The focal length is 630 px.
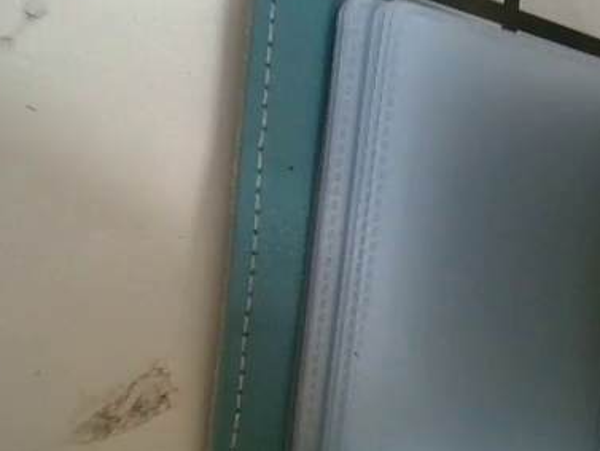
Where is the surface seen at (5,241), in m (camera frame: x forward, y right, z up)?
(0.083, -0.037, -0.002)

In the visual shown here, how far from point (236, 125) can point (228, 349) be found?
0.110 feet

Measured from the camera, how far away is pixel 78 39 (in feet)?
0.284

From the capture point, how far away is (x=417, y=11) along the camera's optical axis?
10.4 centimetres

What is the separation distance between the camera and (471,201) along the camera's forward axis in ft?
0.361

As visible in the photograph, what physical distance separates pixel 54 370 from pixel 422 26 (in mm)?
76

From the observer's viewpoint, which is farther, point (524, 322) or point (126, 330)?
point (524, 322)

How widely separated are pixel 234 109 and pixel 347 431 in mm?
54

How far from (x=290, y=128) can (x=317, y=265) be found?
21mm

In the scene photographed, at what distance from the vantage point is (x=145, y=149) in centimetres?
9.1

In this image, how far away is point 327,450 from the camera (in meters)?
0.101

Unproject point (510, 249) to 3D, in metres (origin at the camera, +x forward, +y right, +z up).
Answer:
(0.115, 0.039, -0.004)

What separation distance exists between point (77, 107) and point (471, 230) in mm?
66

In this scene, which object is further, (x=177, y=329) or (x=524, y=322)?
(x=524, y=322)

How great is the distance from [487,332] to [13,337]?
78mm

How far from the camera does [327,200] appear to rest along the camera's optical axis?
0.325 feet

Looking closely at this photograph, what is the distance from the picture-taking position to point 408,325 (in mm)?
106

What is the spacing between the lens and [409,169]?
0.104 meters

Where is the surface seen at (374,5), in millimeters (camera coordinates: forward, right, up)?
(101, 12, 34)

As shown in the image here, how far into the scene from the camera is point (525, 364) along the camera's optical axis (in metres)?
0.118

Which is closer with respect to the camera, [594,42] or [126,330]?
[126,330]
